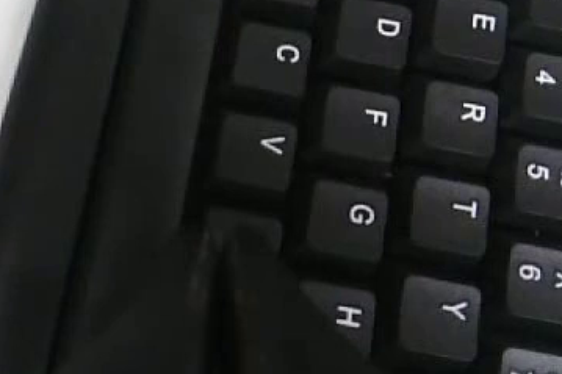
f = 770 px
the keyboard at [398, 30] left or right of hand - Right.
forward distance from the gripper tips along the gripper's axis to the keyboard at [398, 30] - 1.9 in.
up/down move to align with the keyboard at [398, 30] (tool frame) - Up 1.4 in.
